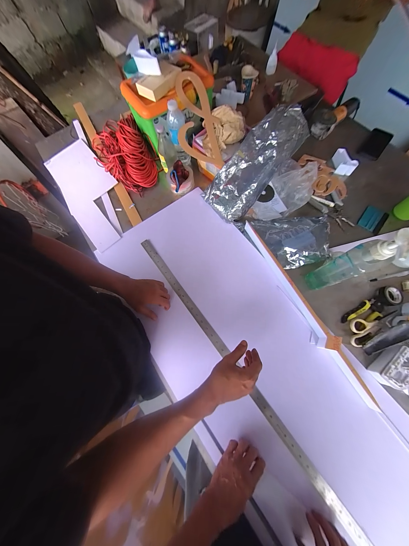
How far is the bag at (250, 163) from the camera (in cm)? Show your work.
Edge pixels: (300, 107), (216, 211)
Real size ≈ 44.1 cm
Size in pixels = sqrt((300 - 216)^2 + (211 - 107)^2) = 134 px
Focal length ≈ 180 px
Depth = focal length * real size / size in pixels = 180 * 44.1 / 134 = 59.2 cm
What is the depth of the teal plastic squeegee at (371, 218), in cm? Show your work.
Edge pixels: (378, 208), (366, 230)
Real size ≈ 8.5 cm
Size in pixels = sqrt((378 - 366)^2 + (230 - 208)^2) = 25 px
Depth = focal length * real size / size in pixels = 180 * 8.5 / 25 = 61.2 cm
